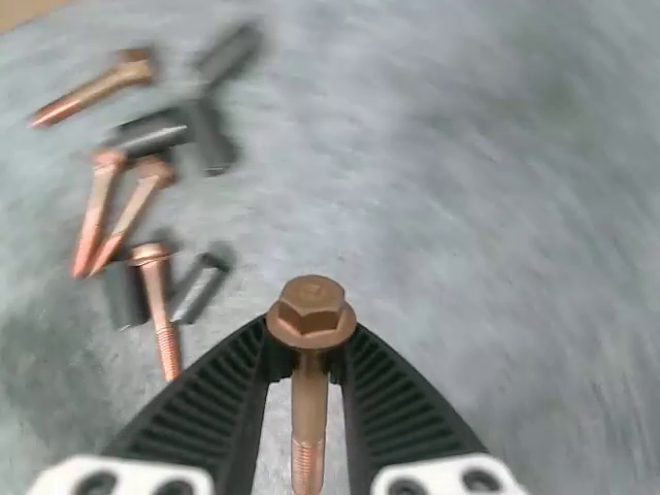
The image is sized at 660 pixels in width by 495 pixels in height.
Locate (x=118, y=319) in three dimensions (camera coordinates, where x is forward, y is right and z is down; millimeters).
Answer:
(241, -114, 37)

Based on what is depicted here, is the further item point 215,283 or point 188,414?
point 215,283

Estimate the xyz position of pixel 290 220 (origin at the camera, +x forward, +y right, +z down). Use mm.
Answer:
(236, -25, -14)

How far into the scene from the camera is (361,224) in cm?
23.1

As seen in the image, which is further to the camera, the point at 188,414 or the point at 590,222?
the point at 590,222

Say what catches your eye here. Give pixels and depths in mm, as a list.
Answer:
- copper bolt [310, 321]: 112 mm

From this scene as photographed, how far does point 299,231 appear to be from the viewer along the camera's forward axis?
0.236 meters

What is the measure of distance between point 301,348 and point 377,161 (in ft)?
0.439

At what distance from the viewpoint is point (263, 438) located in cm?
24.9

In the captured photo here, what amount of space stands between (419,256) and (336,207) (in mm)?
47

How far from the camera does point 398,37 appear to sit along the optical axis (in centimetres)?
21.9

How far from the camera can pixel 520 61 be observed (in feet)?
0.694

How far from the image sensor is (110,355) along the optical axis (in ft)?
0.848

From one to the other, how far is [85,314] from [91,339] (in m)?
0.015

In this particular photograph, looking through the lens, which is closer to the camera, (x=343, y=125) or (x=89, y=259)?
(x=343, y=125)

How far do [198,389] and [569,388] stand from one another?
0.191m

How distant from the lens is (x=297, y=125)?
0.230m

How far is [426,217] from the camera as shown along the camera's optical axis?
226 millimetres
